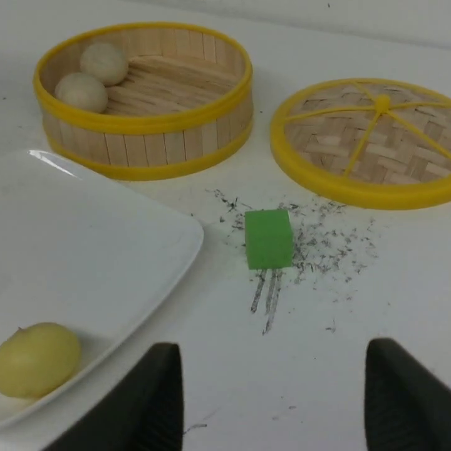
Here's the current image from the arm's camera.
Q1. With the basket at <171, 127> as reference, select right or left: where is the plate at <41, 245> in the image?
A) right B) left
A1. B)

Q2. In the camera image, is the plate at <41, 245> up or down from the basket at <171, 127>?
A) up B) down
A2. B)

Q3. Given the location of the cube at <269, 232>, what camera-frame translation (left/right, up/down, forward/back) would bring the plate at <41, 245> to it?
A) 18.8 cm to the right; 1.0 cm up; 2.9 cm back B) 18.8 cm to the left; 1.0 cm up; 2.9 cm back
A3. A)

